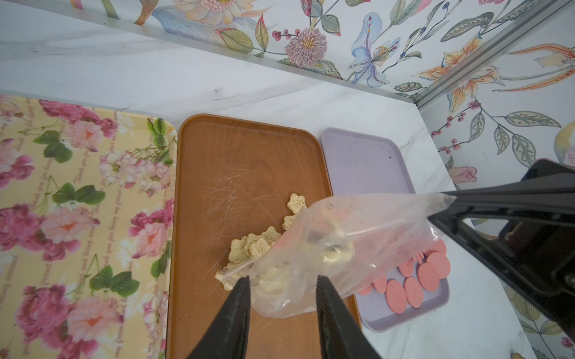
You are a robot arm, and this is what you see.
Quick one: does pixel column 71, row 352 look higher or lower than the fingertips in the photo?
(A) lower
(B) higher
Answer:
(A) lower
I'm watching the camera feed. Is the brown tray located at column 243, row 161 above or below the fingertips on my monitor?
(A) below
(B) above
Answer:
(B) above
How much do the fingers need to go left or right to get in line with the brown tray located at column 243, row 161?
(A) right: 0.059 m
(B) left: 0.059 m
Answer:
(B) left: 0.059 m
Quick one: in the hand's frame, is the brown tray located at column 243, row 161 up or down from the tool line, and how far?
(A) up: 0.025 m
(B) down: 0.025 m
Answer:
(B) down: 0.025 m
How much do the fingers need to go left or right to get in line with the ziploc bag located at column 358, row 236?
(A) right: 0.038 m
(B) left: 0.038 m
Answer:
(A) right: 0.038 m
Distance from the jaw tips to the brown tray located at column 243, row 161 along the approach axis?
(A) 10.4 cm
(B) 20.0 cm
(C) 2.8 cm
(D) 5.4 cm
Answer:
(B) 20.0 cm
